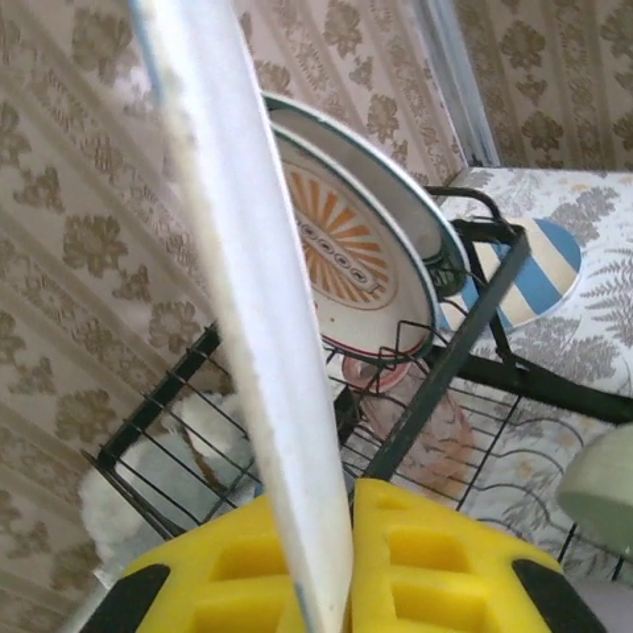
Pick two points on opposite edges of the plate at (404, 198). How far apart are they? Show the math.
Actual size ≈ 13.8 cm
Opposite edges: (299, 103), (466, 279)
Size in pixels = √((466 − 299)² + (279 − 103)²) = 243 px
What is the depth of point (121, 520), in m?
0.508
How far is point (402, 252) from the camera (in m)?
0.253
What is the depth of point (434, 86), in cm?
80.2
